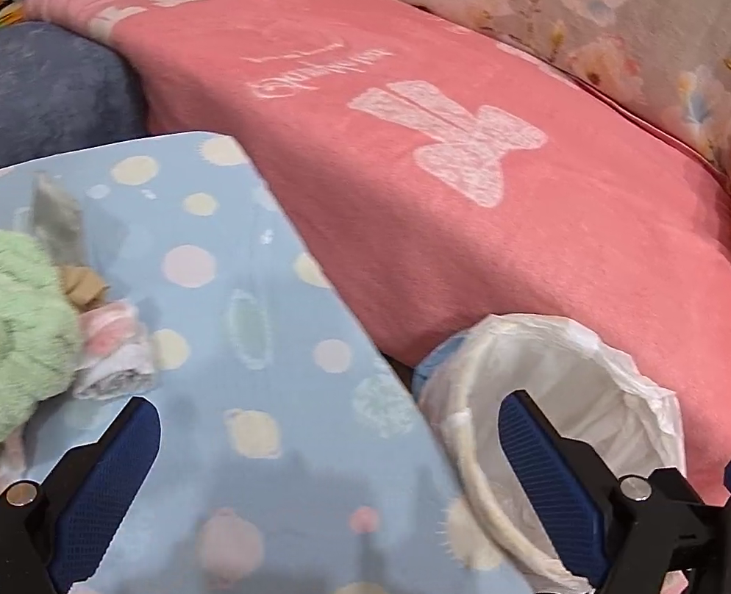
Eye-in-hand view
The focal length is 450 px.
**Let me know the depth of the surface at (416, 357).
(A) 54.6 cm
(B) 37.6 cm**
A

**Let me know the depth of the surface at (2, 306).
(A) 78.9 cm
(B) 19.2 cm
(C) 39.0 cm
(D) 159.7 cm**
B

**Let me know the depth of the dotted blue table at (251, 526).
(A) 25.2 cm
(B) 52.8 cm**
A

**Let me know the depth of the surface at (236, 198).
(A) 72.9 cm
(B) 206.7 cm
(C) 122.8 cm
(D) 43.3 cm**
D

**Let me know the depth of the surface at (373, 373).
(A) 75.7 cm
(B) 35.0 cm**
B

